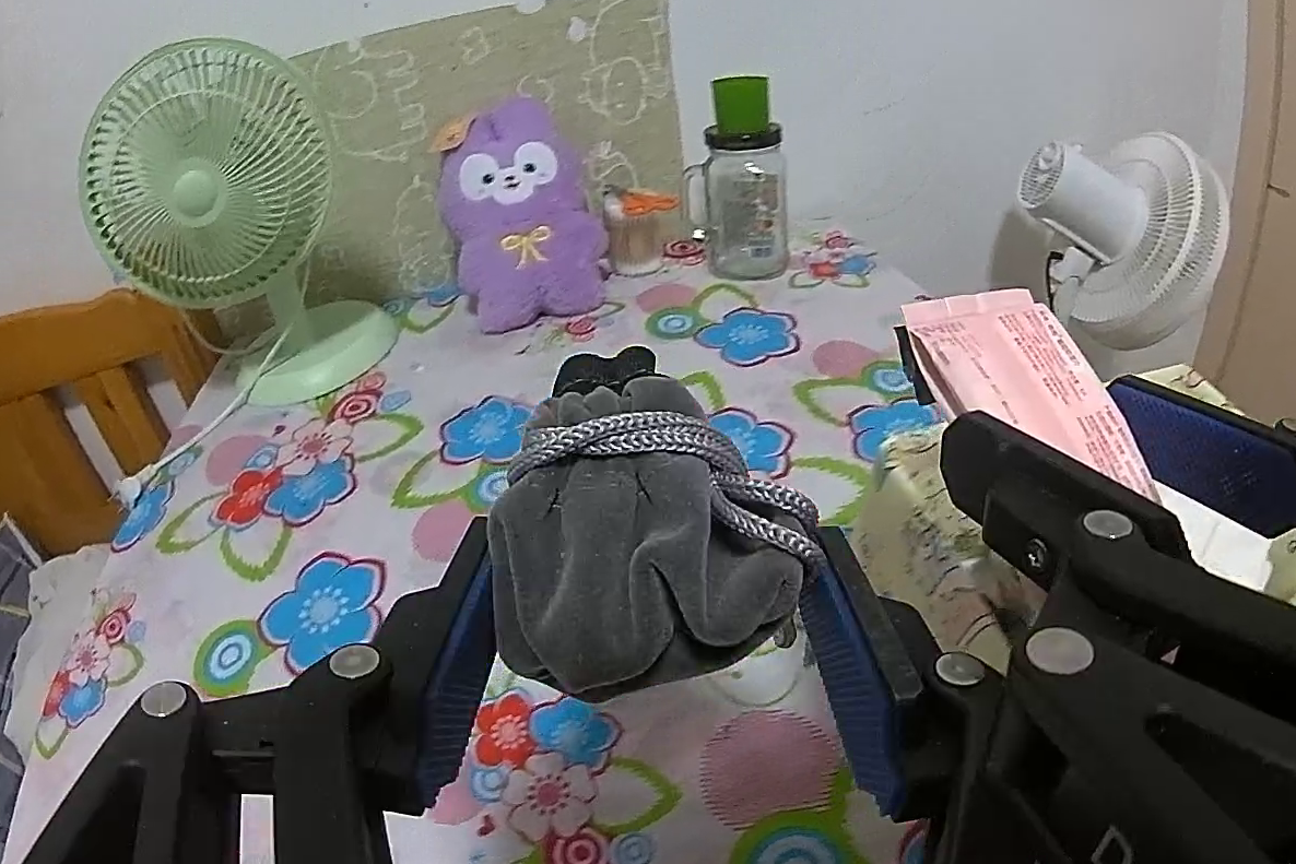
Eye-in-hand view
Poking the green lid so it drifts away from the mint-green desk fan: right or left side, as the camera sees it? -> left
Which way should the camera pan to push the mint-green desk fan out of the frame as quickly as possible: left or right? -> right
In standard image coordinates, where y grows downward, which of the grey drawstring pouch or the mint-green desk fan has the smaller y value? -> the mint-green desk fan
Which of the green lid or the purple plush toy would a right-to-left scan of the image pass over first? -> the green lid
